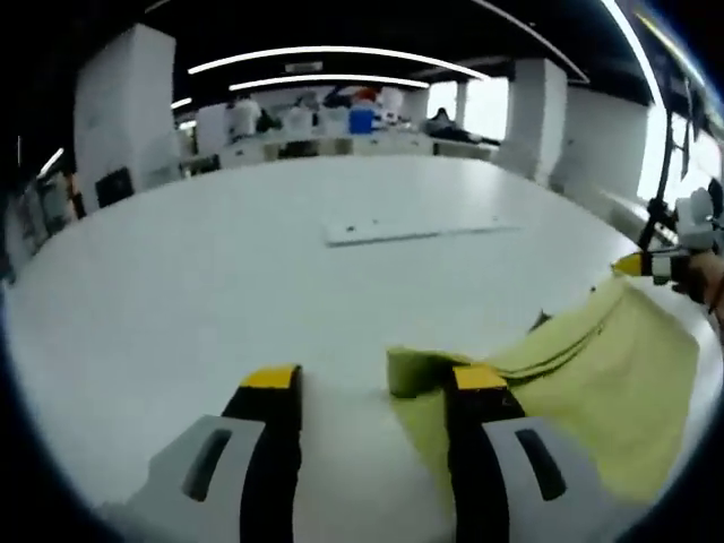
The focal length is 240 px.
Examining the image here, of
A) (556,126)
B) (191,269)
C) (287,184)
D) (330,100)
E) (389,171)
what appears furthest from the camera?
(330,100)

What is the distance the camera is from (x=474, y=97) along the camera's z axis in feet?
13.55

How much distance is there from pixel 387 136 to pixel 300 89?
4565 mm

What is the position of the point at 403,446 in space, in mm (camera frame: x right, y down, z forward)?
(15, 86, 91)

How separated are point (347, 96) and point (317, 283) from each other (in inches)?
253.21

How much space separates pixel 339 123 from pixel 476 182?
1780mm

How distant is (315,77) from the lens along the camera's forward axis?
4.34 m

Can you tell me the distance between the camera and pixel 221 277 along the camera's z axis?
203 mm

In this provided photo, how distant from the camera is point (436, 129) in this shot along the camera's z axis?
2282mm

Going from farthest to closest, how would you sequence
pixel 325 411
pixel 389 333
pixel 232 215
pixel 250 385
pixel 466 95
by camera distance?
pixel 466 95 → pixel 232 215 → pixel 389 333 → pixel 325 411 → pixel 250 385

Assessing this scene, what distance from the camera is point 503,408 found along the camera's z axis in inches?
2.65

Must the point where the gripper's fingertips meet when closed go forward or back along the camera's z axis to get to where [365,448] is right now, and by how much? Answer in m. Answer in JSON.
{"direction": "back", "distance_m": 0.034}

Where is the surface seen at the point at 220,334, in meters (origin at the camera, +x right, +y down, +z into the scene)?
(-0.110, 0.049, 0.145)

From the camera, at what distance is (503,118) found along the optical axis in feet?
11.94

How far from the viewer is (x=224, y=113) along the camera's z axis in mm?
1472

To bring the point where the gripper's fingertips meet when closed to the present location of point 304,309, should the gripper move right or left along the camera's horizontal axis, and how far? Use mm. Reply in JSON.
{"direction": "left", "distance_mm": 47}

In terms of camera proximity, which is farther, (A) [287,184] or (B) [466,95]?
(B) [466,95]

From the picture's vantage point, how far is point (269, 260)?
23.2 centimetres

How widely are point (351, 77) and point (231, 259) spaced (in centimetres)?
647.3

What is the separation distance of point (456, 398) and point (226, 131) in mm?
2337

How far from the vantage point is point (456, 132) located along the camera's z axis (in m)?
2.17

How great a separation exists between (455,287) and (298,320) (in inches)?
5.19

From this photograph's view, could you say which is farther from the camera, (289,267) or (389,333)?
(289,267)

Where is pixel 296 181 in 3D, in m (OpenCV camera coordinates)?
(-0.172, -0.198, 0.514)

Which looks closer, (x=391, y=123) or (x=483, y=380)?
(x=483, y=380)

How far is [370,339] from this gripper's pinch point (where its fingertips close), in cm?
2.7

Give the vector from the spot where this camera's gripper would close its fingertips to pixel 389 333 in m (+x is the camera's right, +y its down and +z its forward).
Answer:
(0.015, -0.006, 0.032)
